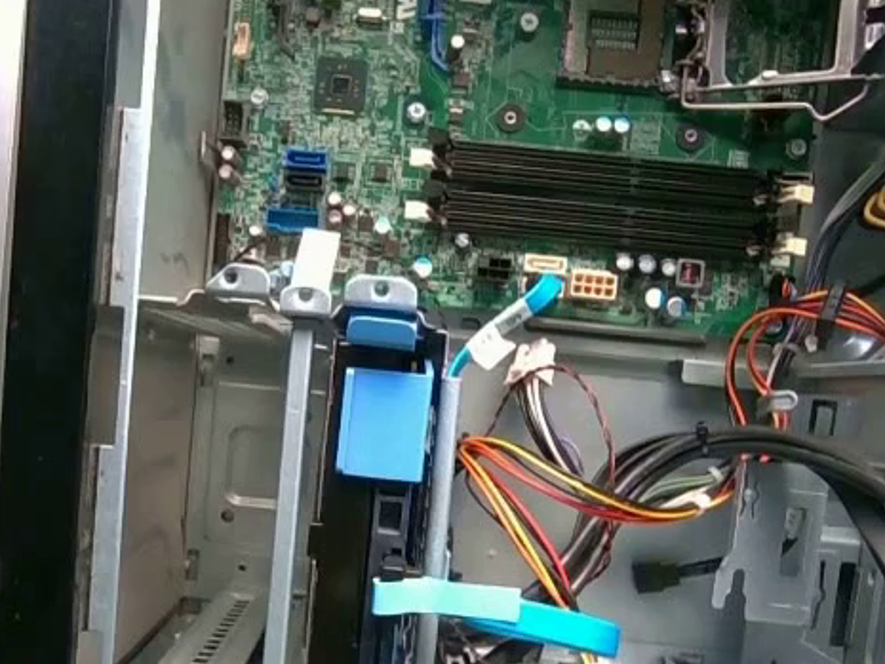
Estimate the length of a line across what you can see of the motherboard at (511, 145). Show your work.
Real size ≈ 24.1 cm
Endpoints: (221, 124), (807, 167)
Size in pixels = sqrt((807 - 221)^2 + (167 - 124)^2) = 588 px
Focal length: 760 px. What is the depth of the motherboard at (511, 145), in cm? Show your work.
Distance = focal length * real size / size in pixels = 760 * 24.1 / 588 = 31.1 cm
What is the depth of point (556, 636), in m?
0.175
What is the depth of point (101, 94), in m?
0.160
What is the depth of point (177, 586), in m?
0.319
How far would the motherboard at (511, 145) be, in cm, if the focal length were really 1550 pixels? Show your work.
Distance = focal length * real size / size in pixels = 1550 * 24.1 / 588 = 63.5 cm
